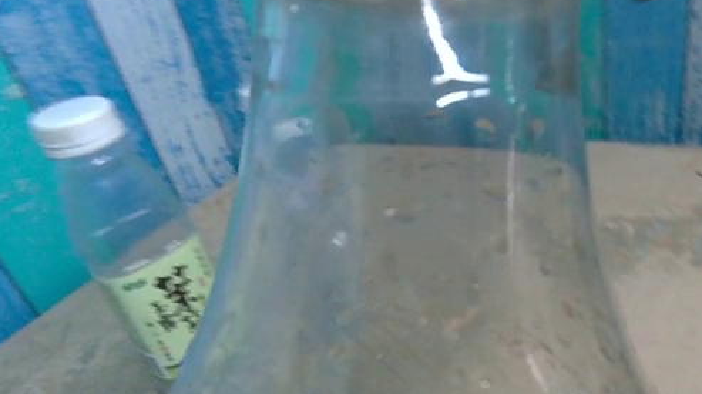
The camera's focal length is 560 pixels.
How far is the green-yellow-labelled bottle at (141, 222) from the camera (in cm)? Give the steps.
True span ≈ 5.9 cm
Edge pixels: (83, 257), (178, 201)
Span in pixels = √((178 - 83)² + (257 - 201)²) = 110 px
Distance = focal length × true span / span in pixels = 560 × 5.9 / 110 = 30.0 cm
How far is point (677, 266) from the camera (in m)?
0.407
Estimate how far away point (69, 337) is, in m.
0.470
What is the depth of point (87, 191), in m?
0.291
